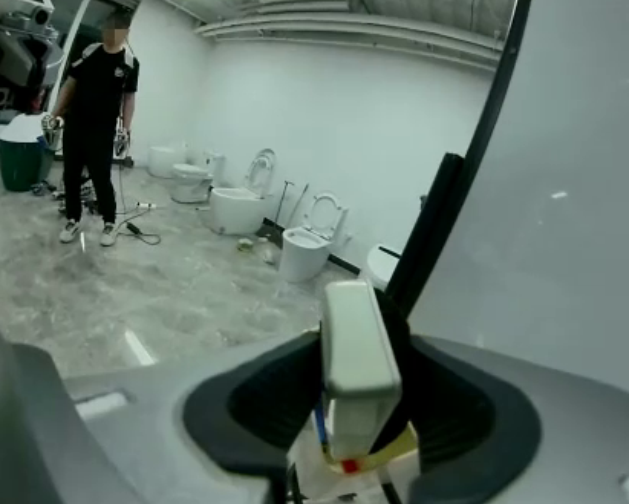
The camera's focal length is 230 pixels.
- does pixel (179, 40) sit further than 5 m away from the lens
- No
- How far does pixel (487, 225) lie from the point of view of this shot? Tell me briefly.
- I'd say 0.13 m.
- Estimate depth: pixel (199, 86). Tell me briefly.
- Its depth is about 3.40 m.
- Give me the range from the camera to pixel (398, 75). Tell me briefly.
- The depth is 1.87 m.
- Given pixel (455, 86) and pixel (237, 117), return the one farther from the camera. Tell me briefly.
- Pixel (237, 117) is deeper.
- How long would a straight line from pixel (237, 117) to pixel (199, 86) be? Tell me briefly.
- 1.40 m or so.
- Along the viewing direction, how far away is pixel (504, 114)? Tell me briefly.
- It's 0.12 m away.
